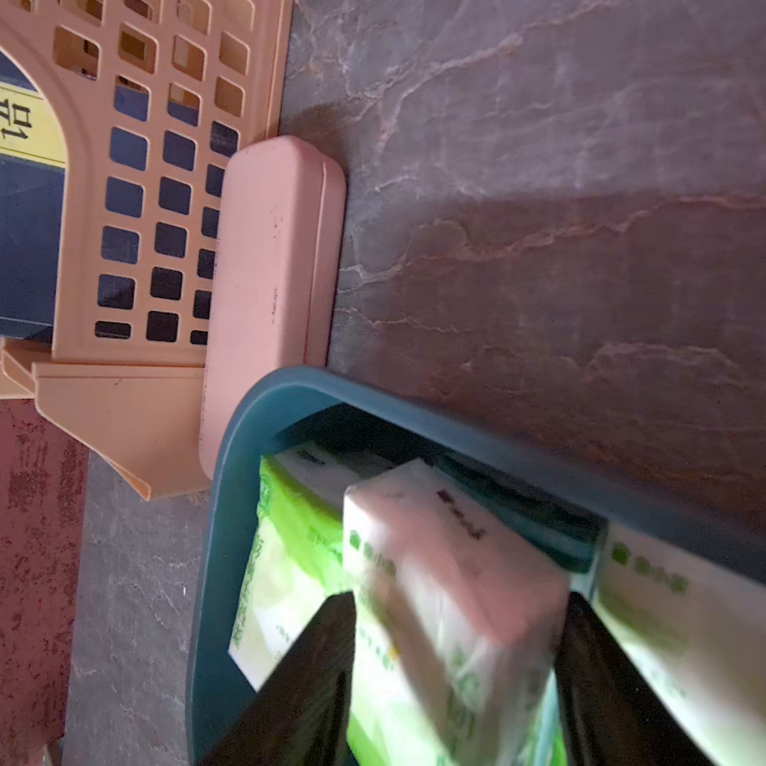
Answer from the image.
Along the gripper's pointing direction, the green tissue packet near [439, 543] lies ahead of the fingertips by 0.6 cm.
